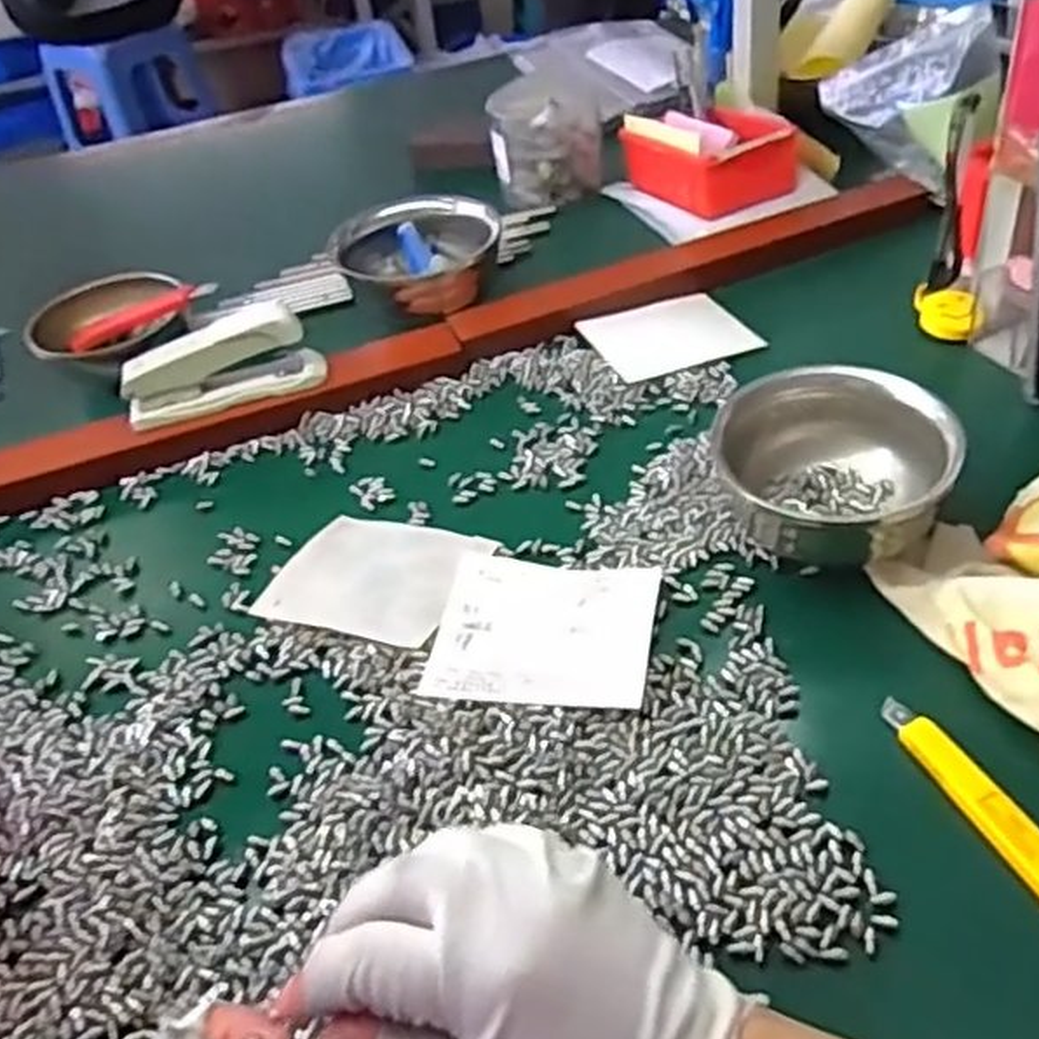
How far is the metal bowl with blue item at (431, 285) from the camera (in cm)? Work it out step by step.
Edge pixels: (326, 248), (498, 247)
True span ≈ 13.1 cm
Span in pixels = √((498 − 326)² + (248 − 247)²) = 172 px
Focal length ≈ 980 px
Depth = focal length × true span / span in pixels = 980 × 13.1 / 172 = 74.6 cm
